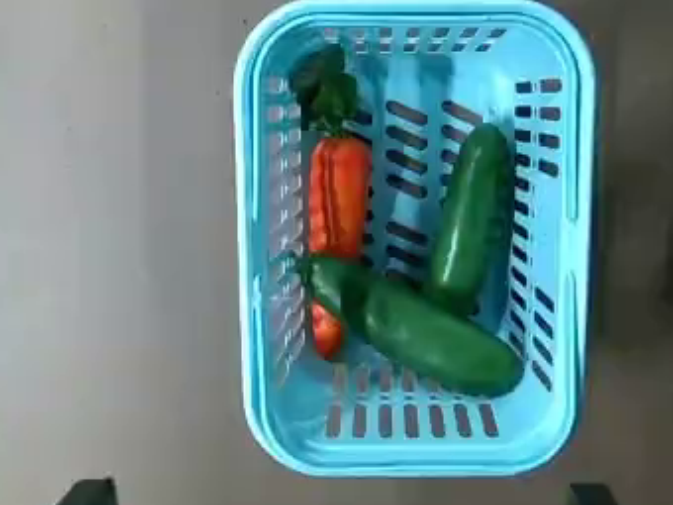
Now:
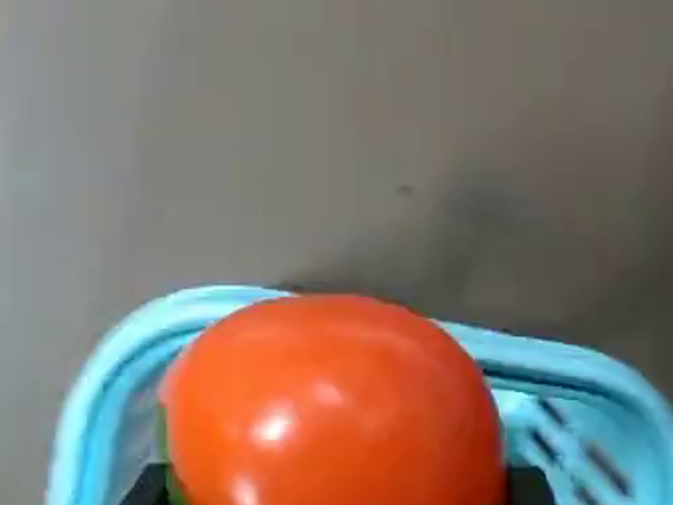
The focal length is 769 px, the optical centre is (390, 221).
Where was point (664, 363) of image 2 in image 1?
[604, 56]
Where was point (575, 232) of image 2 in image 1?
out of view
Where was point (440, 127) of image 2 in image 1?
out of view
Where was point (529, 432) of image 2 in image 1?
[517, 112]
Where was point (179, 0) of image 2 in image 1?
out of view
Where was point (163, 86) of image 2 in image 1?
out of view
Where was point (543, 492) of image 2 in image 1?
on the gripper
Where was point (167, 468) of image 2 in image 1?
on the gripper
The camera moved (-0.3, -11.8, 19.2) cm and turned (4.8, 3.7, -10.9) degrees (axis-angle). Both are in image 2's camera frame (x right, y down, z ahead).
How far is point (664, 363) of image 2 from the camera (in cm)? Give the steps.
Same point in image 1: (604, 56)
Lens distortion: small
Without the rotation = (604, 56) rotated by (-4.8, -3.7, 10.9) degrees = (570, 161)
Parallax in y = 161 − 363 = -202 px
Pixels from centre = 161 − 221 = -60 px
Depth = (focal length × move down − pixels from centre × move ahead) ÷ parallax = (769 × (-11.8) − (-60) × 19.2) ÷ (-202) = (-9074.2 − (-1152)) ÷ (-202) = -7922.2 ÷ (-202) = 39.2 cm
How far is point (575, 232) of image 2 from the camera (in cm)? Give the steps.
Same point in image 1: out of view, so can't triangulate
Estimated depth ≈ 38.2 cm
